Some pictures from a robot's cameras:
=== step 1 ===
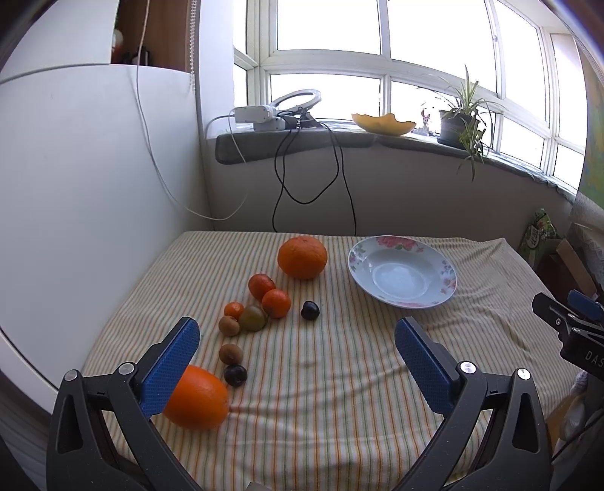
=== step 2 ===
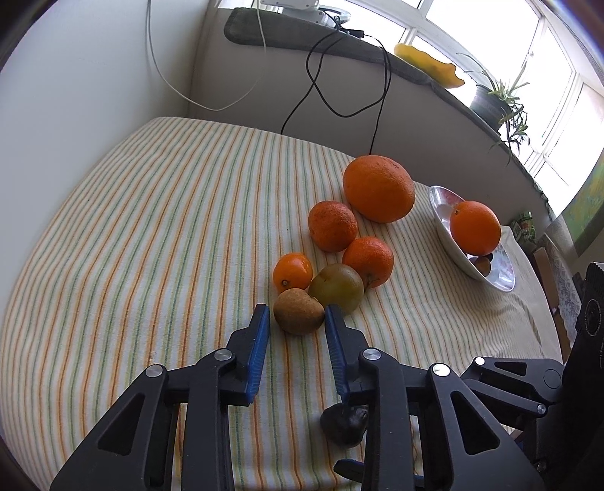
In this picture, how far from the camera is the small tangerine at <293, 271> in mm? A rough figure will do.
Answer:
About 131 mm.
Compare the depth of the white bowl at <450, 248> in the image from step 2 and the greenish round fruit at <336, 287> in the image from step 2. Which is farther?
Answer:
The white bowl.
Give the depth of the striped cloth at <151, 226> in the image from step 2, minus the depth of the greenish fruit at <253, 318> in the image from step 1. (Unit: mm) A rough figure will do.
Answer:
-126 mm.
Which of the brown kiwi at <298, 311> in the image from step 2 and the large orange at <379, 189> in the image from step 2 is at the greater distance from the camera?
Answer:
The large orange.
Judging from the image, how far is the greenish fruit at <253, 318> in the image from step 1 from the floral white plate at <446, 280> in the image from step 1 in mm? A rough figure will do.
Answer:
About 281 mm.
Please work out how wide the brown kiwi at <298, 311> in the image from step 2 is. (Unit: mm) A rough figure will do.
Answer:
About 26 mm.
